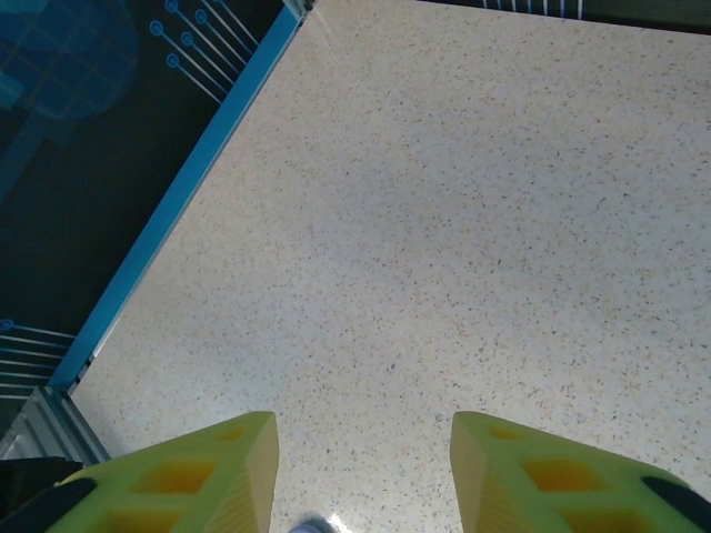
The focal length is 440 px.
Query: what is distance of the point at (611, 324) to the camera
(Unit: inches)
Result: 13.9 in
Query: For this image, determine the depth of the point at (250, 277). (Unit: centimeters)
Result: 53.5 cm
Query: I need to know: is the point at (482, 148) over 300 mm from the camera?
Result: yes
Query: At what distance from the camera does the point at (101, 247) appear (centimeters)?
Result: 63.9 cm
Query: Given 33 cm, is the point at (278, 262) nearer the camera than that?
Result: no
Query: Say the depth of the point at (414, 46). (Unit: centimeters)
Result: 53.4 cm
